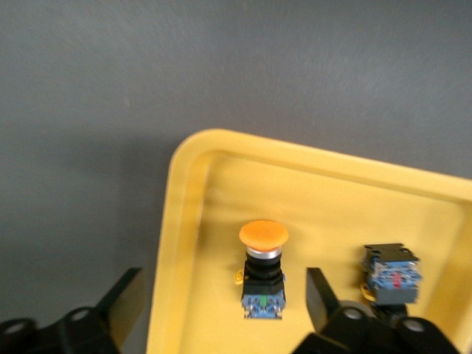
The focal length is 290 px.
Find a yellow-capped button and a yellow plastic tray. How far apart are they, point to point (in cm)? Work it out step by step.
Yellow-capped button: at (262, 235), depth ≈ 22.3 cm
Yellow plastic tray: at (338, 203), depth ≈ 24.0 cm
Difference in the image plane ≈ 6.9 cm
Depth difference = 24.0 - 22.3 = 1.7 cm
Total distance = sqrt(difference in the image plane^2 + depth difference^2) = sqrt(6.9^2 + 1.7^2) = 7.1 cm
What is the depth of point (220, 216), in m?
0.25
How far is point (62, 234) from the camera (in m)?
0.27
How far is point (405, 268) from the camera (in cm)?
21.9
